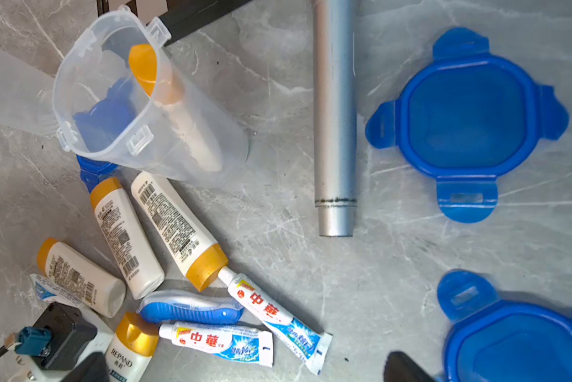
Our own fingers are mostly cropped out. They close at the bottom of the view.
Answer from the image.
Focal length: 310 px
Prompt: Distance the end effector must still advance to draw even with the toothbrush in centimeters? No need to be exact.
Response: About 14 centimetres along the axis.

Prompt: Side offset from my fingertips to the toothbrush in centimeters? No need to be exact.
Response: My estimate is 5 centimetres left.

